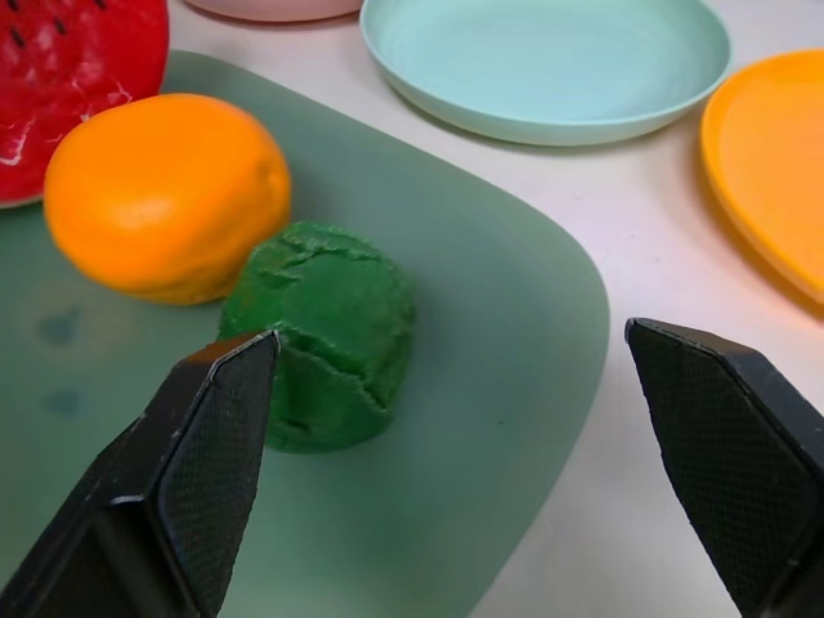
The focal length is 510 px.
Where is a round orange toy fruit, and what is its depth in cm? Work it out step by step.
Pixel: (168, 187)
Edge pixels: (93, 278), (236, 108)
Size in pixels = √((236 - 93)² + (278 - 108)²) = 222 px
True size ≈ 6.8 cm
Distance from the camera = focal length × true size / size in pixels = 510 × 6.8 / 222 = 15.6 cm
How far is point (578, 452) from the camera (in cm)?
15.3
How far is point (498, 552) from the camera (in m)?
0.137
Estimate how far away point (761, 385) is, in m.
0.068
